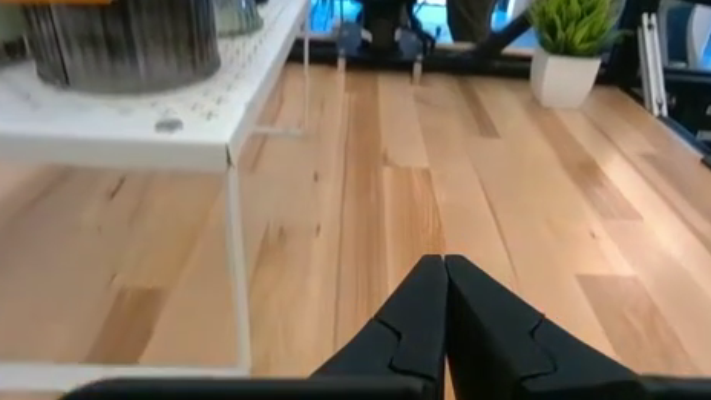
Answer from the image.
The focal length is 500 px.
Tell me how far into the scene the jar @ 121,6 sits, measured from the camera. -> 21.0 centimeters.
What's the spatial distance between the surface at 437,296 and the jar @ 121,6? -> 19.3 centimeters.
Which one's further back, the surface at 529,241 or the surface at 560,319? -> The surface at 529,241.
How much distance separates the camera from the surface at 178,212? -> 41.8 centimeters.
